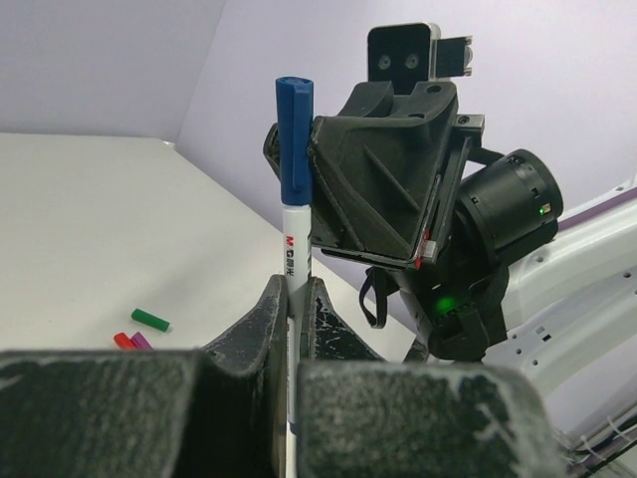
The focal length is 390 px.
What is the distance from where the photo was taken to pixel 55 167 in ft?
1.946

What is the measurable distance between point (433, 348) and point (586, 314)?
17.1 cm

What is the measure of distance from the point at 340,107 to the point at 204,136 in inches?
13.18

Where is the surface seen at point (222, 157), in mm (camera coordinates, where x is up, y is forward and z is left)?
(186, 863, 210)

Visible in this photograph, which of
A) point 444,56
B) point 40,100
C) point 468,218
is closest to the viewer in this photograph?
point 444,56

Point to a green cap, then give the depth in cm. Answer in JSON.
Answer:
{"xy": [152, 319], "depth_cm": 43.8}

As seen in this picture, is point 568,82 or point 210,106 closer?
point 568,82

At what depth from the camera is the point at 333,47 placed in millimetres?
711

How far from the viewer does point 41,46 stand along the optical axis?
57.1cm

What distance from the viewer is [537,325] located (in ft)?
1.266

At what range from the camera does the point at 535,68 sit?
58.4 cm

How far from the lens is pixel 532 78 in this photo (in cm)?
58.8

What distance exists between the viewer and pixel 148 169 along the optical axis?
735mm

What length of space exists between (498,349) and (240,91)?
68.9cm

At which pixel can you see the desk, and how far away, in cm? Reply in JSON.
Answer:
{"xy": [91, 229], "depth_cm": 52.1}

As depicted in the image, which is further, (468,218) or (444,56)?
(468,218)

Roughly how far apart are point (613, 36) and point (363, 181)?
1.999 ft

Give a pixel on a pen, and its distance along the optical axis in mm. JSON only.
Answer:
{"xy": [291, 254], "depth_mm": 141}

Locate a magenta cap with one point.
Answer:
(142, 342)

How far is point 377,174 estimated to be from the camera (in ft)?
0.531

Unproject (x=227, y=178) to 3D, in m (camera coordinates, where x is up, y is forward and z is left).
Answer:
(0.140, 0.866, 0.200)

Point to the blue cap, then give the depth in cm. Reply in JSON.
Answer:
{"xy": [296, 139], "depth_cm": 12.7}
